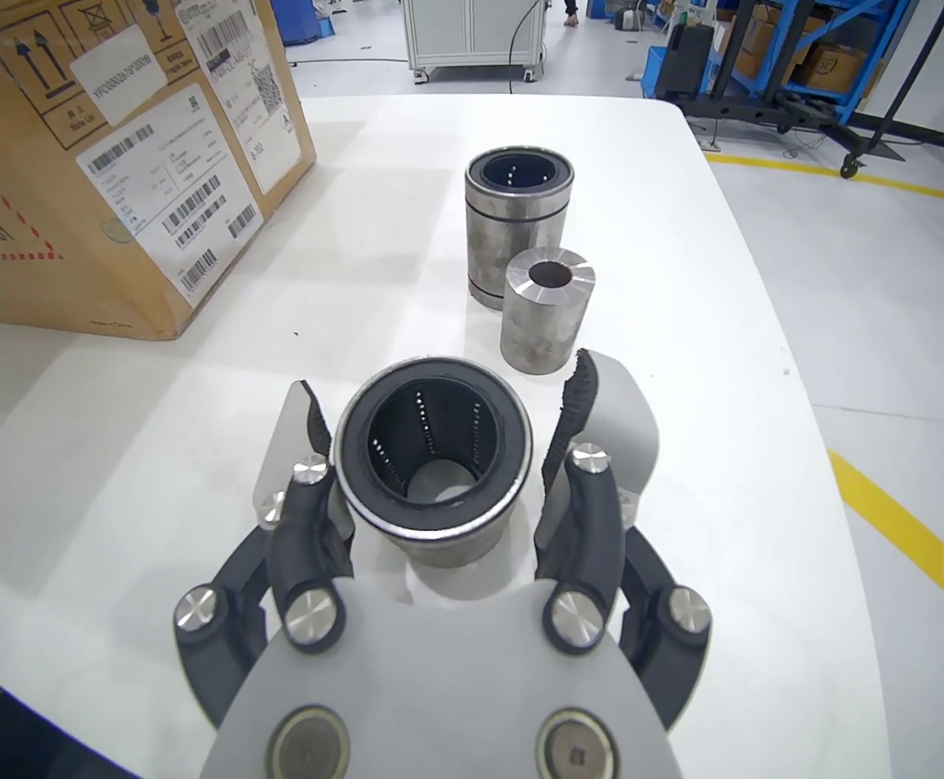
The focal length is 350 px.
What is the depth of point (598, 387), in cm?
9.6
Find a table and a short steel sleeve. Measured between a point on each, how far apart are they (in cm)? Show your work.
Table: at (369, 184), depth ~ 30.7 cm
Short steel sleeve: at (547, 311), depth ~ 14.4 cm
Gap across the image ~ 18.3 cm
Depth gap = 30.7 - 14.4 = 16.3 cm
Total distance = sqrt(gap across the image**2 + depth gap**2) = sqrt(18.3**2 + 16.3**2) = 24.5 cm
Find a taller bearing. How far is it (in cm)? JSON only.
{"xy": [518, 220], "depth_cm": 15.9}
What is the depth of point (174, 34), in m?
0.176
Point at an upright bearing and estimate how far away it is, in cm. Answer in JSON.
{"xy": [433, 459], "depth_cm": 14.6}
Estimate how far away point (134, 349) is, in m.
0.209
